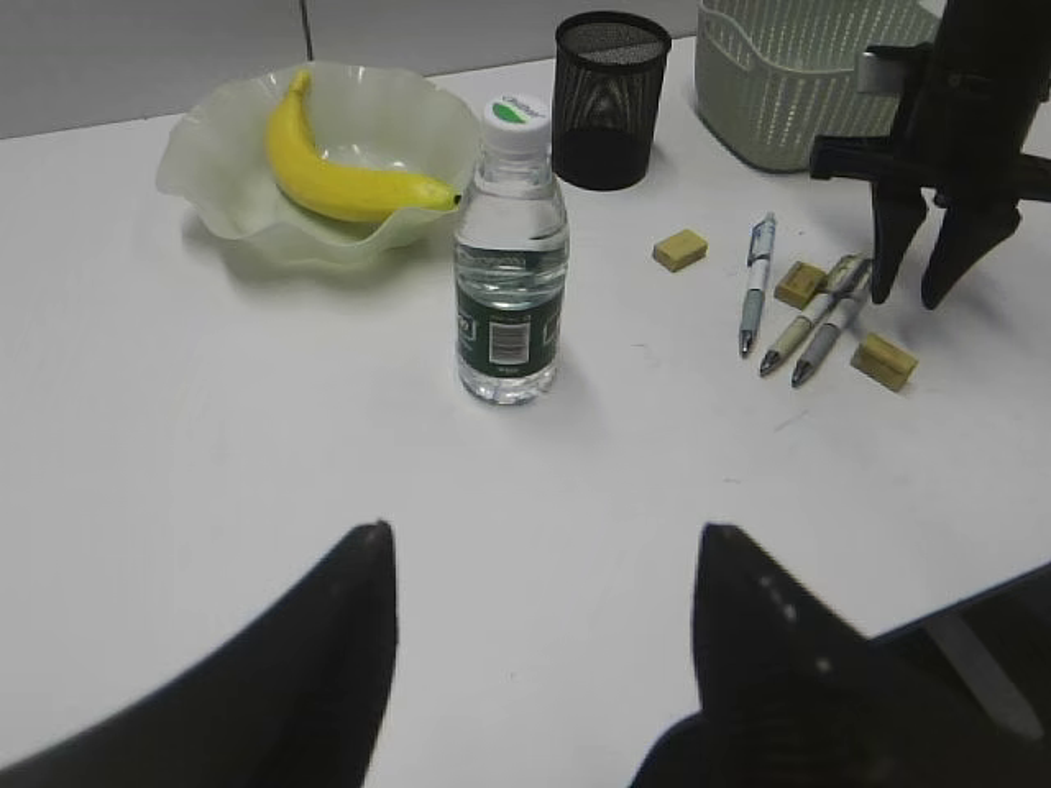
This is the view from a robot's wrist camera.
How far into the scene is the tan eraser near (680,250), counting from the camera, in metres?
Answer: I'd say 0.540 m.
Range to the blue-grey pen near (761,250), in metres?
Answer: That's 0.553 m.
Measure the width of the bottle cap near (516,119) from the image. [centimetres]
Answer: I'd say 2.8 cm.
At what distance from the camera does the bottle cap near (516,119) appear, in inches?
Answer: It's 13.4 in away.
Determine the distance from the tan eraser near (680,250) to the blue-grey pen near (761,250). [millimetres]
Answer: I get 59 mm.
